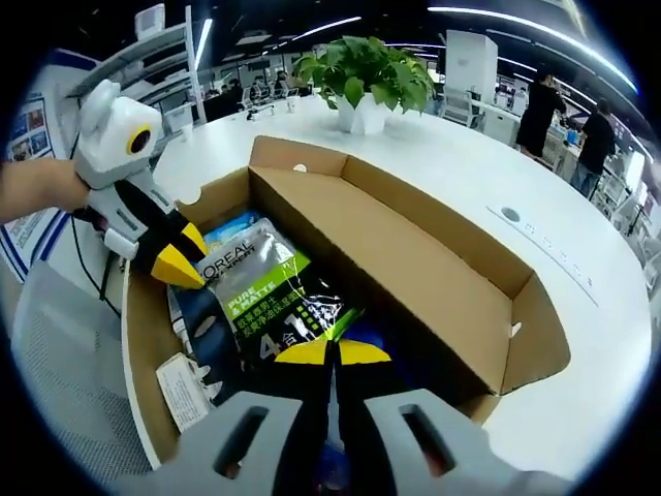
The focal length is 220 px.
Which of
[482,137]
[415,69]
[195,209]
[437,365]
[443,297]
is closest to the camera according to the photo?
[437,365]

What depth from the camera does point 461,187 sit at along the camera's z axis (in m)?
0.342

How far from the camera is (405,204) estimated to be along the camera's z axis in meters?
0.253

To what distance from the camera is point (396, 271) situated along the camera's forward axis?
0.125m

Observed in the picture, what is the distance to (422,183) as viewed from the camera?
0.352 metres

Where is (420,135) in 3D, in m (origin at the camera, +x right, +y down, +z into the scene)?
(0.272, -0.329, 0.562)

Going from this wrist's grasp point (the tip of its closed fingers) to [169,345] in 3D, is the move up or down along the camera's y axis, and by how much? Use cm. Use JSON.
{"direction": "down", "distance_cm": 2.9}

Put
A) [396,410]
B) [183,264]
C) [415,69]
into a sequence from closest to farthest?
[396,410]
[183,264]
[415,69]

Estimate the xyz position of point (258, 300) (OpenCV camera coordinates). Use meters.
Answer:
(-0.051, 0.039, 0.143)

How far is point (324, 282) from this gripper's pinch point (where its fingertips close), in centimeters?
3.9

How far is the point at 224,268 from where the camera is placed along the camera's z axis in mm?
175

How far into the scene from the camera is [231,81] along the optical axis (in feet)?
13.745

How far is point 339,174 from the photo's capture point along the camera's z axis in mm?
325

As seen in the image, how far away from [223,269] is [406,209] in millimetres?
212

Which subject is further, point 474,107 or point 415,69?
point 474,107

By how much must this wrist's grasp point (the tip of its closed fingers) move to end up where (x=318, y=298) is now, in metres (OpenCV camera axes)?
(-0.020, -0.020, 0.013)

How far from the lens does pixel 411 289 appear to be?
0.370ft

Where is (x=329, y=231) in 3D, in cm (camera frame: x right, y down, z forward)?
(-0.1, -0.8, 14.2)

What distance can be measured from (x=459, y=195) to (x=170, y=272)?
1.333 ft

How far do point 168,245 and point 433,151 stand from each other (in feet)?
1.839

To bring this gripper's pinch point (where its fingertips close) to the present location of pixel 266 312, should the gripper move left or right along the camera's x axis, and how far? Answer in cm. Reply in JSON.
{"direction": "left", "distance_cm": 5.4}

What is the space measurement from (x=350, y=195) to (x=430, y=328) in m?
0.190

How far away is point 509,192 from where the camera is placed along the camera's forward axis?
13.11 inches

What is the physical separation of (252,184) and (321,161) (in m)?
0.108

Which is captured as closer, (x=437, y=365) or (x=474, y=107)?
(x=437, y=365)

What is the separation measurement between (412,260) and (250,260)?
13.0 centimetres

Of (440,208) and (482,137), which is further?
(482,137)
